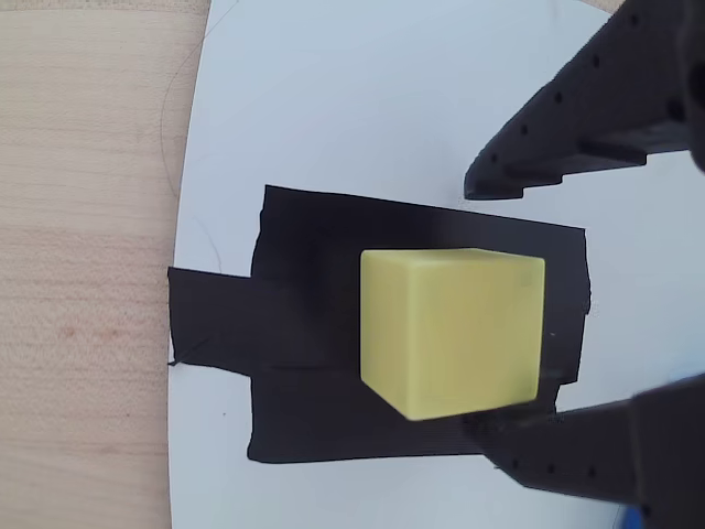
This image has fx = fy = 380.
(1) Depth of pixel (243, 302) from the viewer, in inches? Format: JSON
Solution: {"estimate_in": 5.7}
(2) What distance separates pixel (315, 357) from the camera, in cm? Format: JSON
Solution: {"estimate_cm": 14.9}
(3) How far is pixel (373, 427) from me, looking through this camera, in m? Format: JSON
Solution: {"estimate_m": 0.154}
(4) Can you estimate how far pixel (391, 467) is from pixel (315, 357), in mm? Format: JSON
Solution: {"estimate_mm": 56}
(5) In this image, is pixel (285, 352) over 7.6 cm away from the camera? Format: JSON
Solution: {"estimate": true}
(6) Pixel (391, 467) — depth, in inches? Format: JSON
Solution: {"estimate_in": 6.2}
